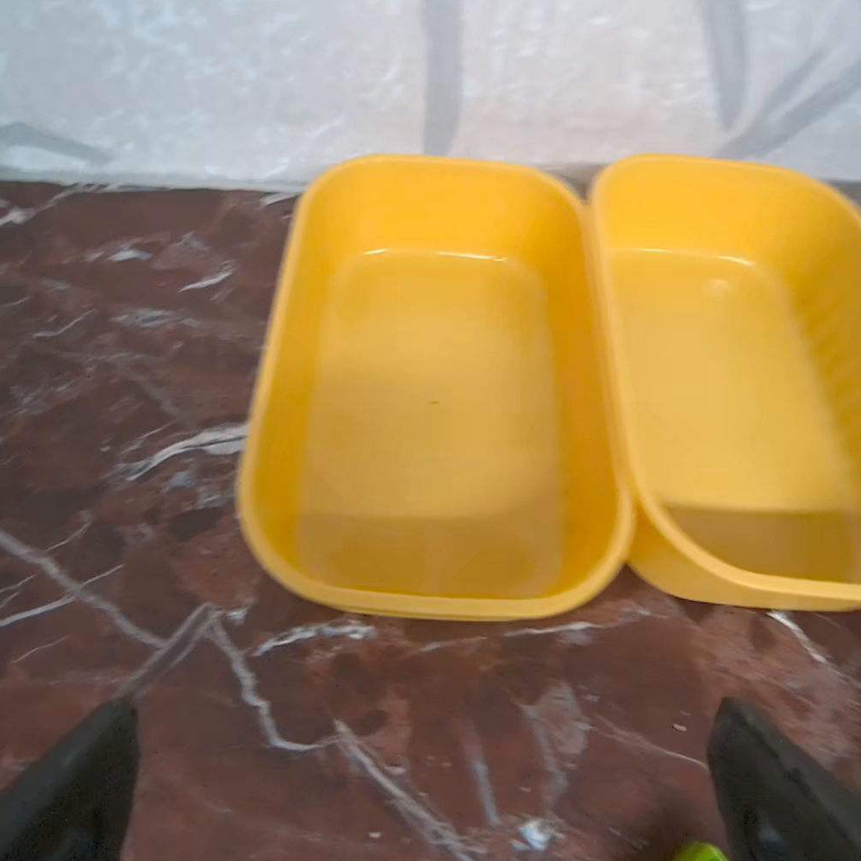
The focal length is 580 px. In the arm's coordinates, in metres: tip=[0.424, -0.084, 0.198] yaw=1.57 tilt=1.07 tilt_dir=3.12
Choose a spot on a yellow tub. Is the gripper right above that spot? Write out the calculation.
Yellow tub: pixel (813, 479)
Going straight down, the gripper lands at: (400, 796)
Gap right in the image ≈ 0.225 m
Gap up in the image ≈ 0.135 m
Image right, in the arm's axes = (cos(yaw), sin(yaw)) = (cos(1.57), sin(1.57)) = (0.001, 1.000)
Image up, in the arm's axes = (-sin(yaw), cos(yaw)) = (-1.000, 0.001)
Move = gap right × image right + gap up × image up = 0.225 × (0.001, 1.000) + 0.135 × (-1.000, 0.001) = (-0.135, 0.225) m
New position = tip + move = (0.424, -0.084) + (-0.135, 0.225) = (0.289, 0.141) m
Distance to move = √((-0.135)² + 0.225²) = 0.262 m
Lined up (within 0.02 m)? 0.262 ≥ 0.02, so no
